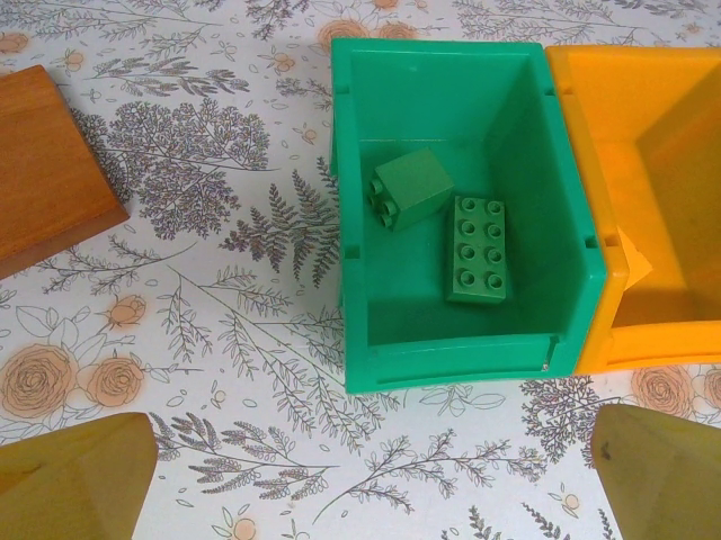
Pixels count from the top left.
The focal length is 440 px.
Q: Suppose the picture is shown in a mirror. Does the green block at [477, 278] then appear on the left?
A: yes
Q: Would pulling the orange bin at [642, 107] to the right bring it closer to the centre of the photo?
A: no
